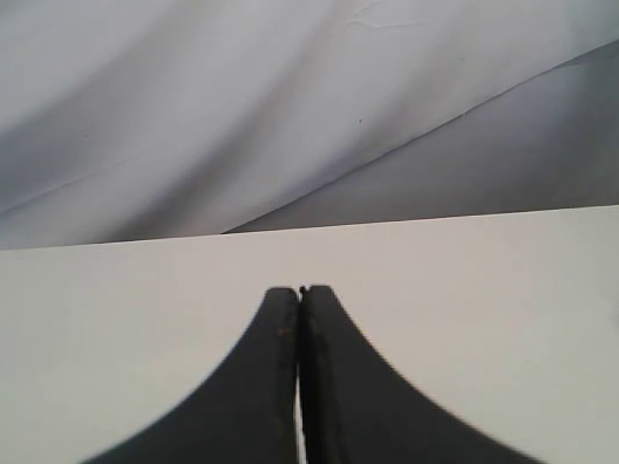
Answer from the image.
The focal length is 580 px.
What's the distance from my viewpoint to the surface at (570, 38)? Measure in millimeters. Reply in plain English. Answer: In this image, the depth of the surface at (570, 38) is roughly 949 mm.
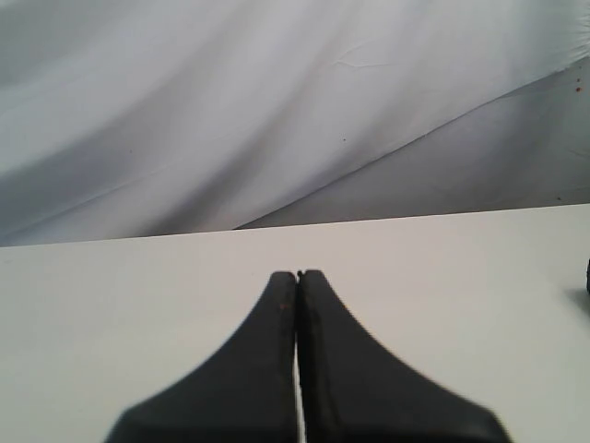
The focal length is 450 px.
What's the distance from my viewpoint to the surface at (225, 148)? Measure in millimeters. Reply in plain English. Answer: In this image, the depth of the surface at (225, 148) is roughly 914 mm.
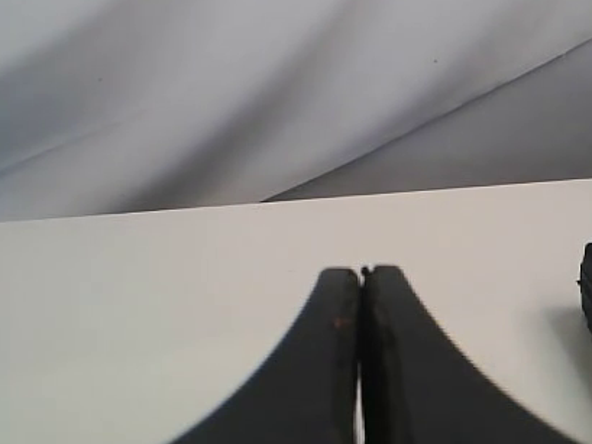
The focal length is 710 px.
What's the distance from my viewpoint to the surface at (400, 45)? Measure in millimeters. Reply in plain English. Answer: In this image, the depth of the surface at (400, 45) is roughly 909 mm.
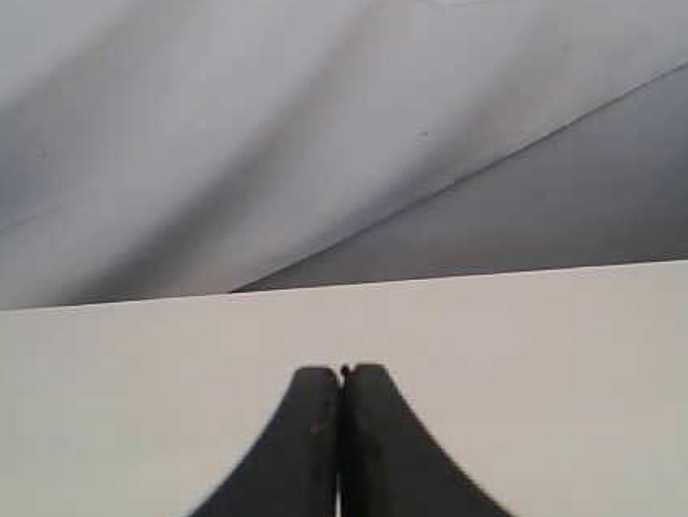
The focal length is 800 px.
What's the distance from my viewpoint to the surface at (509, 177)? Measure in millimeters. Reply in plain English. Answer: In this image, the depth of the surface at (509, 177) is roughly 993 mm.
